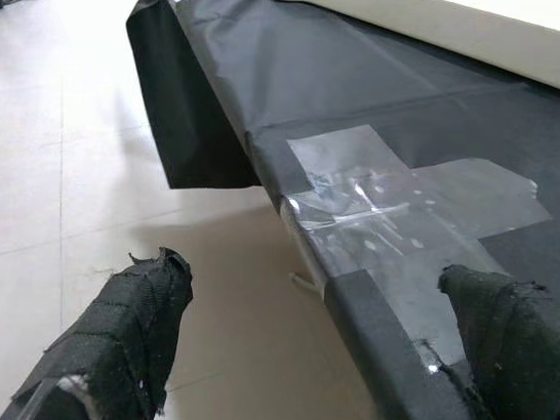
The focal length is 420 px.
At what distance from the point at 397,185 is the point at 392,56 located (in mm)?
167

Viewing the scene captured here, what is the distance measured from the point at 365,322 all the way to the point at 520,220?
91 millimetres

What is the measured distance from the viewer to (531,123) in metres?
0.24

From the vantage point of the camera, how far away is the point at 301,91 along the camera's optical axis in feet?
0.94

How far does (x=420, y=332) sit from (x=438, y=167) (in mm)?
104

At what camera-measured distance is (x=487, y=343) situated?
82 millimetres

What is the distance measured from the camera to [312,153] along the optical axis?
0.23 meters

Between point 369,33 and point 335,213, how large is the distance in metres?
0.24

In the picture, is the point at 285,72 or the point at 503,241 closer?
the point at 503,241

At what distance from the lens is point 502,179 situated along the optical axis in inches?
8.05

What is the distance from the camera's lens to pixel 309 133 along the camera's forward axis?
24.4cm

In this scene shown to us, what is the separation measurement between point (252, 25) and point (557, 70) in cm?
25.4

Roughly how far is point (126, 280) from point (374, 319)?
9.4cm

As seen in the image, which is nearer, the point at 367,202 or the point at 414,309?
the point at 414,309

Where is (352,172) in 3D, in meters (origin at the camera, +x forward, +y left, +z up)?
(0.214, -0.037, 0.019)

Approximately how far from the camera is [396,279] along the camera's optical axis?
0.16 metres

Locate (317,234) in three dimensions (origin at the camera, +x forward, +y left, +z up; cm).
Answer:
(18.3, -1.7, -1.1)

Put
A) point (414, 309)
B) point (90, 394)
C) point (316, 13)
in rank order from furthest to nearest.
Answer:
point (316, 13)
point (414, 309)
point (90, 394)

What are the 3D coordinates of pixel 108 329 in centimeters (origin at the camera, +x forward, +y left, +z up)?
(6.8, 2.8, -2.0)

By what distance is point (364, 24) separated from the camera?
387 mm

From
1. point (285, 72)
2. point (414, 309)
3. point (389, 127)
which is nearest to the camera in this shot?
point (414, 309)

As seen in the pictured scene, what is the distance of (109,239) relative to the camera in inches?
42.27

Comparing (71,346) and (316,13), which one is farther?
(316,13)
